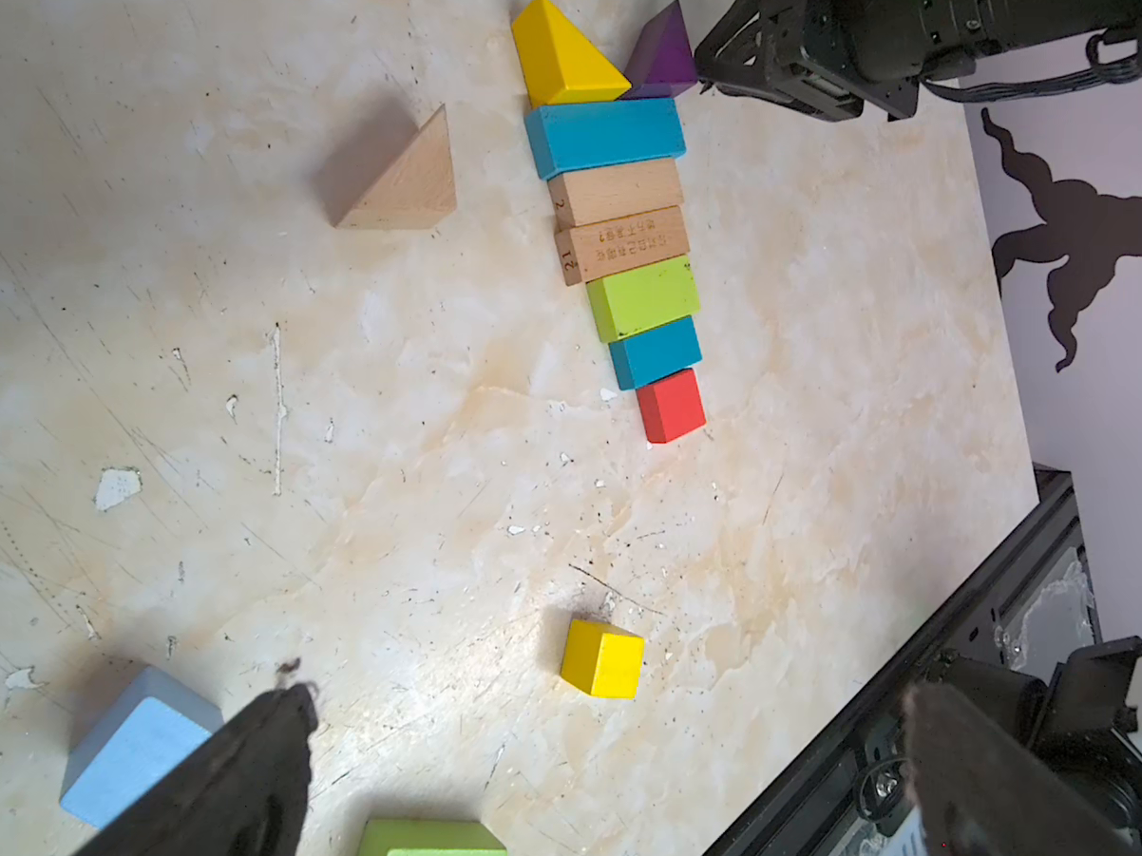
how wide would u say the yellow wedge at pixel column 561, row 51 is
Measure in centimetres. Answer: Around 3.5 centimetres across.
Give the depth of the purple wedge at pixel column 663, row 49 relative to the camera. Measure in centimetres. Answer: It's roughly 32.6 centimetres from the lens.
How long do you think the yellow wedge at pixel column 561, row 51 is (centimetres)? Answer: Somewhere around 5.0 centimetres.
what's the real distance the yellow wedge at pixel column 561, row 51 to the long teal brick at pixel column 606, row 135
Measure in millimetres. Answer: Somewhere around 43 millimetres.
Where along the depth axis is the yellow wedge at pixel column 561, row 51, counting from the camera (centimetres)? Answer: Maybe 28.7 centimetres.
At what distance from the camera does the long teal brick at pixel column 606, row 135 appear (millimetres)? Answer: It's about 315 millimetres away.
